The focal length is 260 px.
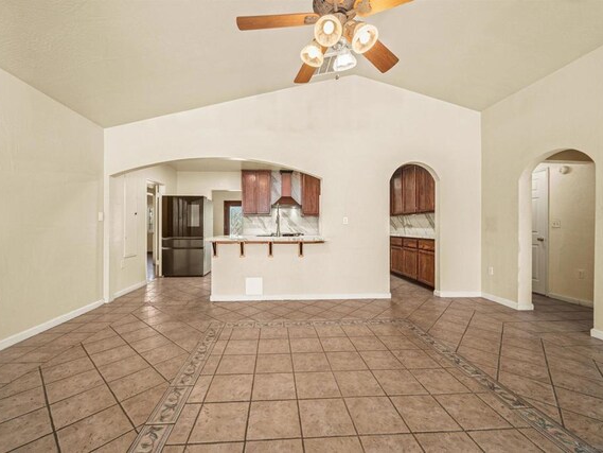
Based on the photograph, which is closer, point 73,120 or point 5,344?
point 5,344

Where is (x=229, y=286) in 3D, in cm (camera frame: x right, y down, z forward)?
(-118, 99, 419)

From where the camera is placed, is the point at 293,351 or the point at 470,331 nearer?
the point at 293,351

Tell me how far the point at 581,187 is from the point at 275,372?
17.2ft

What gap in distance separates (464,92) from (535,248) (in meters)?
3.02

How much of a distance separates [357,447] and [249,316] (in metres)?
2.27

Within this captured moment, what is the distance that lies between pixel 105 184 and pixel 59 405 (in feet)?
10.9

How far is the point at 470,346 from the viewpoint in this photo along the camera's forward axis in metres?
2.67

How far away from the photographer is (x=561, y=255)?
441cm

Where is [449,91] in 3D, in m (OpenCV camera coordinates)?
(2.34, -2.13, 4.24)

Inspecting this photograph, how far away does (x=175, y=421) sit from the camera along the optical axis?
157 cm

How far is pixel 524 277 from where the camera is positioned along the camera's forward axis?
12.8ft

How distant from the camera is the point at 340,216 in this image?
4.37 meters

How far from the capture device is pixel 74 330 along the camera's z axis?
9.59ft

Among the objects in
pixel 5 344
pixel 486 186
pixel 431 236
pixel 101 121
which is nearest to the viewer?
pixel 5 344

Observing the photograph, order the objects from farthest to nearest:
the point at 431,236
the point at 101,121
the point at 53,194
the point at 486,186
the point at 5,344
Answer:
the point at 431,236 → the point at 486,186 → the point at 101,121 → the point at 53,194 → the point at 5,344

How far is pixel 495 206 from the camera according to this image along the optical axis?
4305 millimetres

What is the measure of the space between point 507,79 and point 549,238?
274 centimetres

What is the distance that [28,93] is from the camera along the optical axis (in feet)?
8.86

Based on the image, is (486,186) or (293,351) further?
(486,186)

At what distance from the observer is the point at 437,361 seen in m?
2.37

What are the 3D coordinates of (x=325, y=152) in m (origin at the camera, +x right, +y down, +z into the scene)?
(0.39, -1.24, 4.37)

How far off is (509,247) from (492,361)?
7.84 feet
